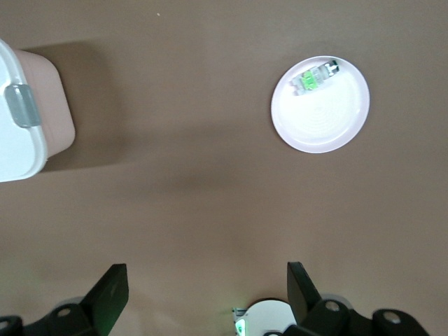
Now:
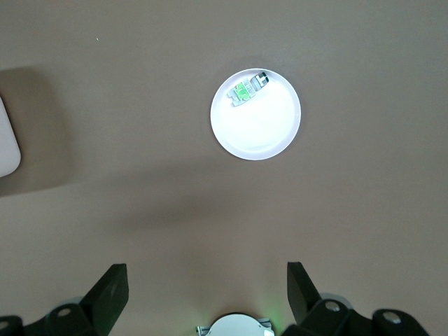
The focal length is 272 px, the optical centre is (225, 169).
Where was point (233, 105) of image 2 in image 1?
[296, 94]
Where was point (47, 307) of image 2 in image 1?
[94, 276]
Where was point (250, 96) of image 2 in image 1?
[317, 86]
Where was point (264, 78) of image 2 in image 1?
[335, 67]
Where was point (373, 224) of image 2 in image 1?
[426, 226]
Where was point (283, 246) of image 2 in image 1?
[329, 239]
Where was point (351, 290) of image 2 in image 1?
[392, 287]
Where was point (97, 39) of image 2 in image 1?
[158, 14]
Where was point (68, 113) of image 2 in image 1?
[123, 91]
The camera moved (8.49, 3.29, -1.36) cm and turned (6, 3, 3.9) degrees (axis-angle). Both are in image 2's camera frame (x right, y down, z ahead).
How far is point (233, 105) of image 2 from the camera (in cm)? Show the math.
Match in image 1: (296, 94)
Lens distortion: small
With the camera's turn undone = (296, 94) rotated by (-6, -3, -3.9) degrees = (275, 121)
Shift in x = 275 − 233 = 42 px
Pixels from centre = 275 − 225 = 50 px
Depth = (focal length × move right − pixels from centre × move ahead) / shift = (272 × 8.49 − 50 × (-1.36)) / 42 = (2309.28 − (-68)) / 42 = 2377.28 / 42 = 56.6 cm
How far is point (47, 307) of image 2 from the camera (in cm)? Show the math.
Match in image 1: (94, 276)
Lens distortion: small
With the camera's turn undone = (94, 276) rotated by (-6, -3, -3.9) degrees = (78, 324)
Shift in x = 78 − 47 = 31 px
Pixels from centre = 78 − 225 = -147 px
Depth = (focal length × move right − pixels from centre × move ahead) / shift = (272 × 8.49 − (-147) × (-1.36)) / 31 = (2309.28 − 199.92) / 31 = 2109.36 / 31 = 68.0 cm
